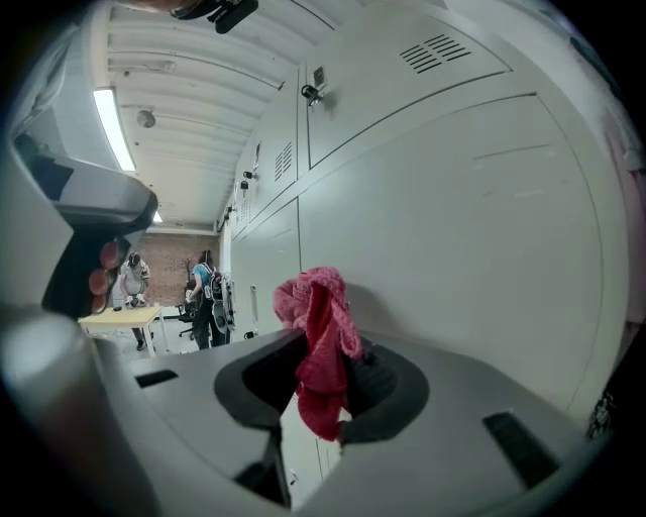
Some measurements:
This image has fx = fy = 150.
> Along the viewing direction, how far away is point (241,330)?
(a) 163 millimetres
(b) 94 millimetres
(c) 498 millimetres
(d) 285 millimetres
(c) 498 millimetres
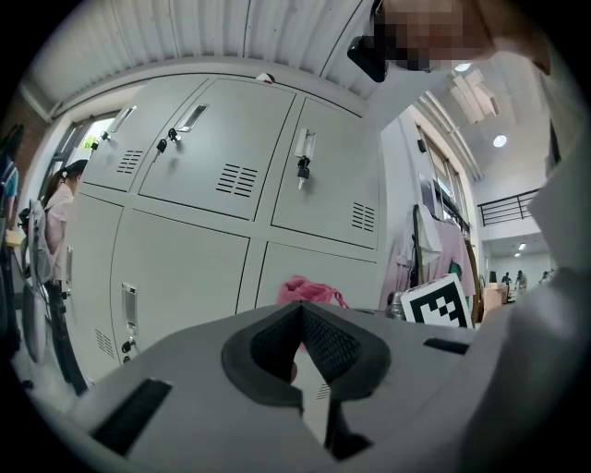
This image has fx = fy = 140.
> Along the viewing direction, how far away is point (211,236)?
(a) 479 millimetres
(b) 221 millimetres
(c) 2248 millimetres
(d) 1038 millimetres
(b) 221 millimetres
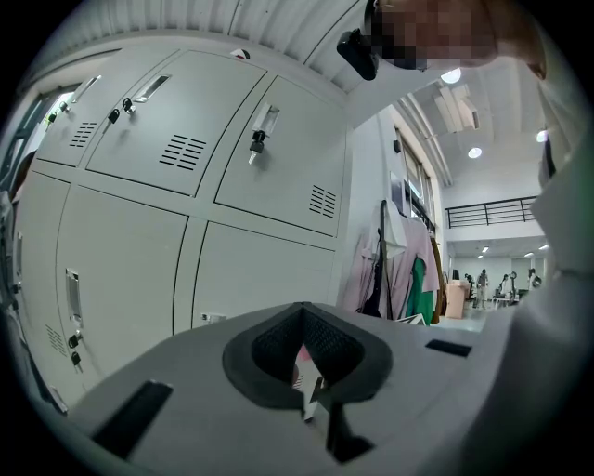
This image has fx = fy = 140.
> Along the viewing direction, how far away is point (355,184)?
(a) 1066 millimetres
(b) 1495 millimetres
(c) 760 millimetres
(a) 1066 millimetres
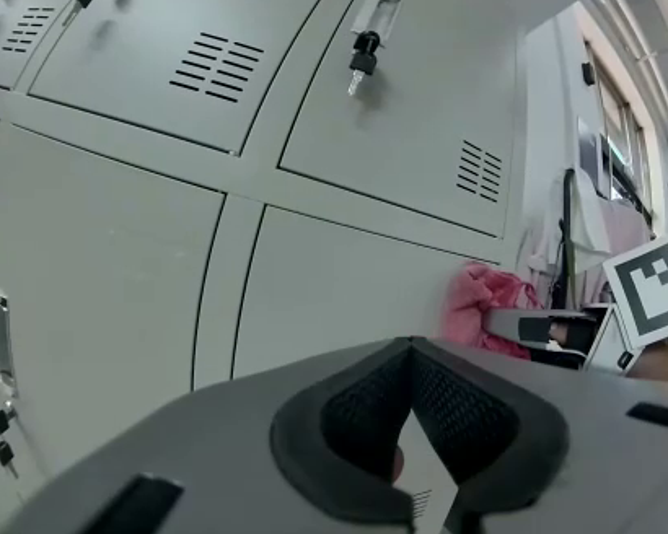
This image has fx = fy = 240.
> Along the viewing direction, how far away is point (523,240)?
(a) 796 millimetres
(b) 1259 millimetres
(a) 796 millimetres
